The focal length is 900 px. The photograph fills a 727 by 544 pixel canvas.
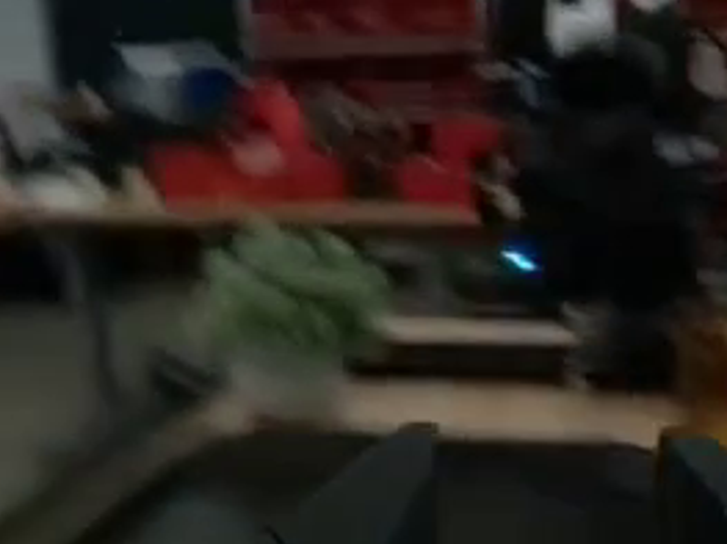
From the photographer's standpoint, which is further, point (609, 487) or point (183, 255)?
point (183, 255)

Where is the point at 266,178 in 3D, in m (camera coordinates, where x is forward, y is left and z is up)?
(2.599, 0.261, 0.261)

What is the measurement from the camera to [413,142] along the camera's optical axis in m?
2.539

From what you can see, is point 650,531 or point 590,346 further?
point 590,346

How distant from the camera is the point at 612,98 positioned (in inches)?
22.97

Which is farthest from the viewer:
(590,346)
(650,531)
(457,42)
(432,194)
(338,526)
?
(457,42)

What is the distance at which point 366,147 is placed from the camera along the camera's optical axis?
101.13 inches

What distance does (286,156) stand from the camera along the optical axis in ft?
8.499

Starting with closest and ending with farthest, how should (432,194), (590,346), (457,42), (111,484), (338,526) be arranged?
(338,526)
(111,484)
(590,346)
(432,194)
(457,42)

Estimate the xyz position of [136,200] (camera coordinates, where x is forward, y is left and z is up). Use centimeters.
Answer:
(277.2, 65.6, 20.8)

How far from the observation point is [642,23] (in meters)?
0.613

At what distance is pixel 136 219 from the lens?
2684 mm

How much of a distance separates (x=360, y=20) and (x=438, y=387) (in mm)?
3427

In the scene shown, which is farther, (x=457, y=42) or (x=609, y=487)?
(x=457, y=42)

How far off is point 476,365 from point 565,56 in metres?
0.299

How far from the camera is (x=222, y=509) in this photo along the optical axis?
1.850 ft

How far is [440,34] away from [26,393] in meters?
2.217

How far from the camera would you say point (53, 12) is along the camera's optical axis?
4.245m

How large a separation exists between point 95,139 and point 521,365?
2.784 metres

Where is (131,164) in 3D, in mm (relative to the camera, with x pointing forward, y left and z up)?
(3041, 735, 344)

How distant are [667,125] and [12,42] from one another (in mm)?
4249

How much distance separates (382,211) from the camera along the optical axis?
2.413 metres

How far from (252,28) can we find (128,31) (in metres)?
0.571
